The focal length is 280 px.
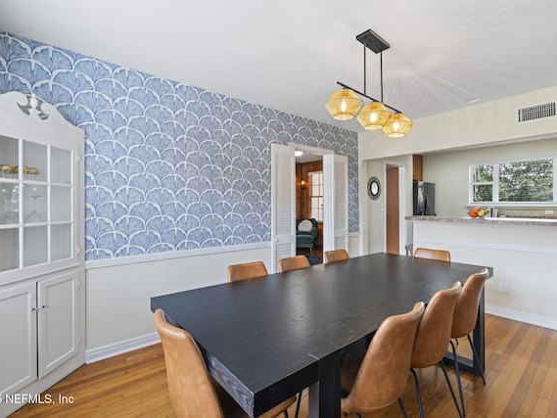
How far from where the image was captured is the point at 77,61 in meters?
2.35

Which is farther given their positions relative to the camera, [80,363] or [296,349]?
[80,363]

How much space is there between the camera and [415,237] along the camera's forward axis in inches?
166

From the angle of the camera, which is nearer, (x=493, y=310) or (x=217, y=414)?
(x=217, y=414)

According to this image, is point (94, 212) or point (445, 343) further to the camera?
point (94, 212)

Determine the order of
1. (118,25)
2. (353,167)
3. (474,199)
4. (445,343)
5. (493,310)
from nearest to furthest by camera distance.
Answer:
(445,343) → (118,25) → (493,310) → (353,167) → (474,199)

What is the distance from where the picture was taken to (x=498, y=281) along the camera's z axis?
3433 mm

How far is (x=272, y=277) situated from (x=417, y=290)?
0.98 metres

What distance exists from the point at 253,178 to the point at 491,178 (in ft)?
16.2

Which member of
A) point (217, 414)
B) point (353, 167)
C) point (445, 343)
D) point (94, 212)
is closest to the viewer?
point (217, 414)

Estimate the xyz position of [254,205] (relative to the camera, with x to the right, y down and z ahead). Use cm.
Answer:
(-31, -5, 352)

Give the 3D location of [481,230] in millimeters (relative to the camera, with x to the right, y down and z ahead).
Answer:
(2565, 272, 3583)

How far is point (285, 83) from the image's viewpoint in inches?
114

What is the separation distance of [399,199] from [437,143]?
2.37 metres

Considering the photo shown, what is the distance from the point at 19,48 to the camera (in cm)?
212

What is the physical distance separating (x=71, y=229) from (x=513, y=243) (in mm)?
4555

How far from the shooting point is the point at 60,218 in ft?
7.21

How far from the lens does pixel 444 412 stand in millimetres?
1782

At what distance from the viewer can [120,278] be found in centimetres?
259

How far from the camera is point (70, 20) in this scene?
1.96m

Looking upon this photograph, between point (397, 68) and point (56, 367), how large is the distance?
12.2ft

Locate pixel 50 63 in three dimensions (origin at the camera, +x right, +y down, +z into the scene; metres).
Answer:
(-1.81, -1.15, 2.24)

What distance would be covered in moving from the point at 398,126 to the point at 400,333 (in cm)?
163
